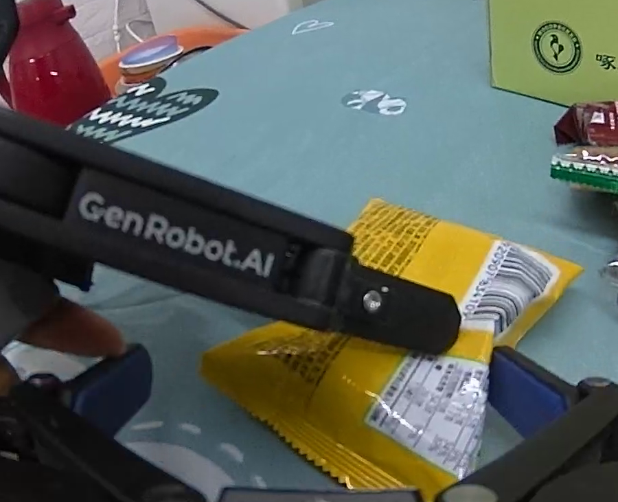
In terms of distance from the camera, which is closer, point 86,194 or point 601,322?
point 86,194

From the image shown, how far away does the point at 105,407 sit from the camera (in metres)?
0.10

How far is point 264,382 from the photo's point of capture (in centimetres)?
15.0

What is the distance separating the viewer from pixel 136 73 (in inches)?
29.86

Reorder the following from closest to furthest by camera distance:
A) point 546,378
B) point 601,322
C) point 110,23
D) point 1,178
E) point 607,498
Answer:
point 607,498 → point 1,178 → point 546,378 → point 601,322 → point 110,23

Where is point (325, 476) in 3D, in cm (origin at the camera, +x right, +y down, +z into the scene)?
(0.5, 7.1, 15.1)

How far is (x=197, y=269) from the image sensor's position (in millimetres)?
84

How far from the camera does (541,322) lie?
0.18 metres

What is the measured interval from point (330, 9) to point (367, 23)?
0.09m

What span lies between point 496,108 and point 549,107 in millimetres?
37

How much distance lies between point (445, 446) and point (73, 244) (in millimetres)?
98

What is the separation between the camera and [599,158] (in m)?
0.19

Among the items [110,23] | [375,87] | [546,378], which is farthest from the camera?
[110,23]

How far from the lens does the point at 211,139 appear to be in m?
0.35

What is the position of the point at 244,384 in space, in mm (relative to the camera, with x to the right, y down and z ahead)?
(-20, 42, 154)

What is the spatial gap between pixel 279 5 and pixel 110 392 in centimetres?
77.4

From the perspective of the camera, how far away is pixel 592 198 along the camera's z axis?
8.97 inches

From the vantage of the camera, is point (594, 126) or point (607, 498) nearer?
point (607, 498)

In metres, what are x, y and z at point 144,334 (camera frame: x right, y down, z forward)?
(-0.072, 0.037, 0.214)

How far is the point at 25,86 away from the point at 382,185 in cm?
48.6

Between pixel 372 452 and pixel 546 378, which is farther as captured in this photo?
pixel 372 452

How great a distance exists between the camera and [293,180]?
284 millimetres

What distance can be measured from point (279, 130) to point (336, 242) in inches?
10.15
